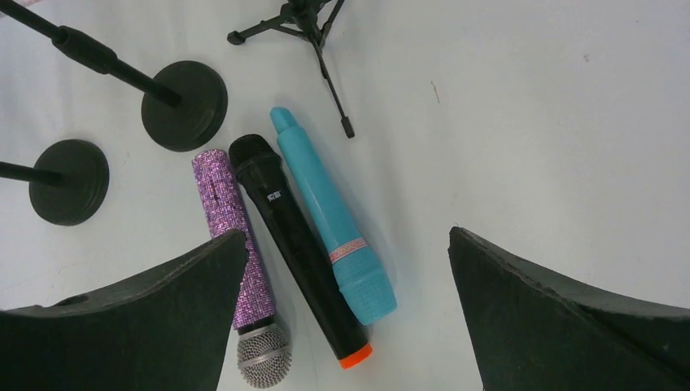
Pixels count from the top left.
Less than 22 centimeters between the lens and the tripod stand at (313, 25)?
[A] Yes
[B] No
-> [B] No
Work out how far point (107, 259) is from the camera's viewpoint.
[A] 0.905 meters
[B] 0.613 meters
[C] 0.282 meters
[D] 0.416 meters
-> [D] 0.416 meters
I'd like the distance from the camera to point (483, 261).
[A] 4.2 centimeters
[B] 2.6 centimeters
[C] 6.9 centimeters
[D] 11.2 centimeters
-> [D] 11.2 centimeters
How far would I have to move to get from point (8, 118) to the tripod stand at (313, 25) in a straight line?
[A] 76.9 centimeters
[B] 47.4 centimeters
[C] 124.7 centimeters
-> [B] 47.4 centimeters
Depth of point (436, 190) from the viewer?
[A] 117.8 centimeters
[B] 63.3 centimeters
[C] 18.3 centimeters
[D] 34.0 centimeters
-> [D] 34.0 centimeters
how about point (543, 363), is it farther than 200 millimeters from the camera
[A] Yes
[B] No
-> [B] No
